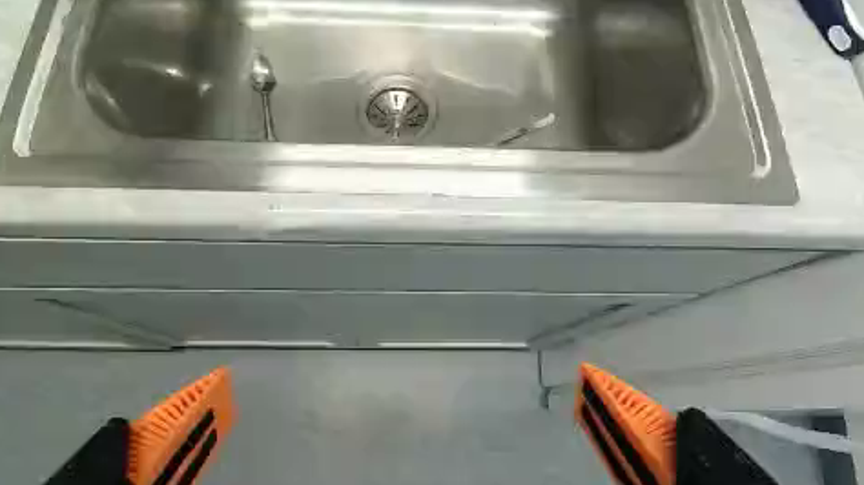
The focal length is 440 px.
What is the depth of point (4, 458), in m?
1.074
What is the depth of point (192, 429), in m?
0.148
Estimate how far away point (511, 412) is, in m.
1.149
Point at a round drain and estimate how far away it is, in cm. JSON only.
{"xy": [398, 113], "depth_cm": 60.4}
